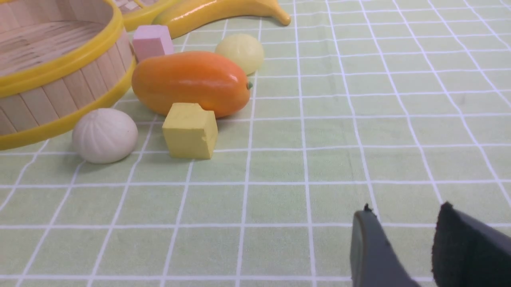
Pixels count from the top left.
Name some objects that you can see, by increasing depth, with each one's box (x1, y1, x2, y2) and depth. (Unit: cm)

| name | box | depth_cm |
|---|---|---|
| yellow cube | [162, 103, 218, 159] | 29.2 |
| white round object | [72, 108, 138, 164] | 29.6 |
| round wooden basket | [0, 0, 136, 150] | 32.1 |
| white round object | [215, 33, 264, 75] | 38.7 |
| pink block | [133, 25, 174, 62] | 40.7 |

